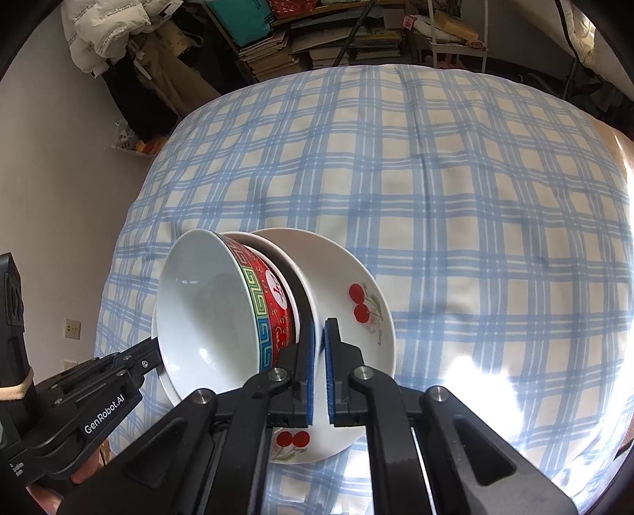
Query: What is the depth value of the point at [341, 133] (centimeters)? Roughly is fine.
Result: 24 cm.
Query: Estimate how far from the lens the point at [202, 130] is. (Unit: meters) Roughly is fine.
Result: 0.36 m.
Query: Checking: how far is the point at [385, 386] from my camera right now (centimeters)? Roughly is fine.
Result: 7 cm.
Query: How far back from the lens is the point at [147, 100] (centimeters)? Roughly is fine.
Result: 64 cm.
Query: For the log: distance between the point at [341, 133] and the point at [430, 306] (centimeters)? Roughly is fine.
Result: 20 cm.
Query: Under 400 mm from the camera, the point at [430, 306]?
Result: Yes.
